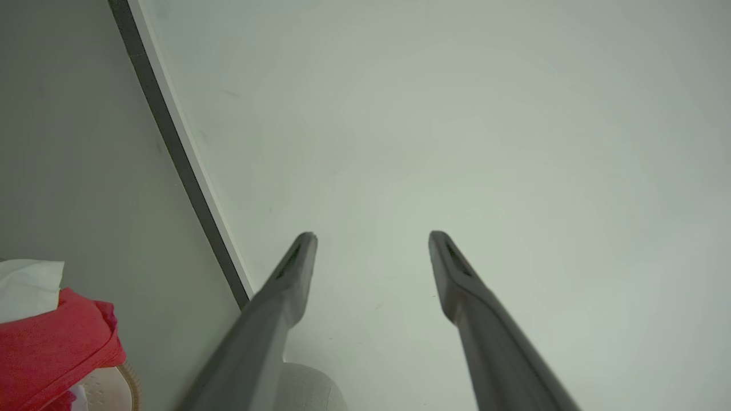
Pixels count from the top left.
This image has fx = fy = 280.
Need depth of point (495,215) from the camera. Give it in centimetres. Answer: around 68.9 centimetres
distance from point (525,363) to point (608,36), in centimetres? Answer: around 74.0 centimetres
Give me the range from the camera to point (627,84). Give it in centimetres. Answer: around 54.3 centimetres
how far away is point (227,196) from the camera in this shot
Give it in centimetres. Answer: around 70.1 centimetres
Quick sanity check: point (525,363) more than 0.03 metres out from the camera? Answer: yep
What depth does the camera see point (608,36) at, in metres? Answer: around 0.510 metres
